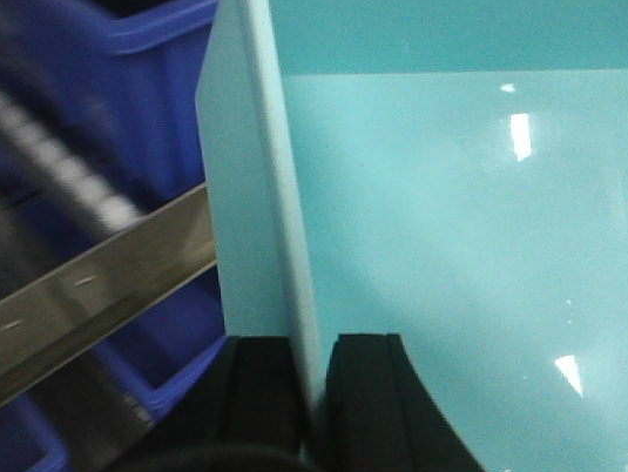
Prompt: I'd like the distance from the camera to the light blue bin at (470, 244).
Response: 22.8 cm

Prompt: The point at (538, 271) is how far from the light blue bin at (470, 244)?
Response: 3.2 cm

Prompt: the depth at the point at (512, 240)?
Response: 23.6 cm

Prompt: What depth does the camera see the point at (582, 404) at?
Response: 22.5 cm

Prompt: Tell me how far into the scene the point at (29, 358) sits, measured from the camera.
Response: 42.8 cm

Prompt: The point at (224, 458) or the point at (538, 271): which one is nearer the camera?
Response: The point at (224, 458)

